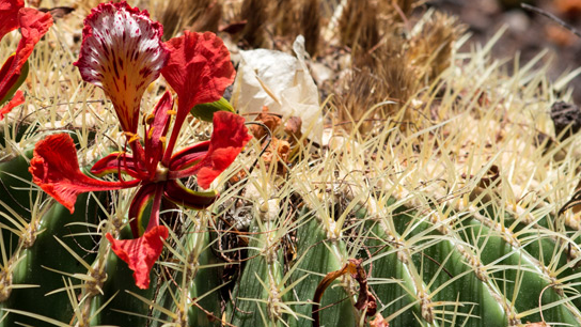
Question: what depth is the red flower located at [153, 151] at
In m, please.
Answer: approx. 0.539 meters

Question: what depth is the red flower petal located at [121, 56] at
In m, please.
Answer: approx. 0.522 meters

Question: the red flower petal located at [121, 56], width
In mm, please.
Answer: approx. 35 millimeters

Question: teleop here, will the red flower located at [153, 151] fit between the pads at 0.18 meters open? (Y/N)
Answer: Y

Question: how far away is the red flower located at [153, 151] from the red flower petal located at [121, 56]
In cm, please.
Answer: approx. 4.2 centimeters

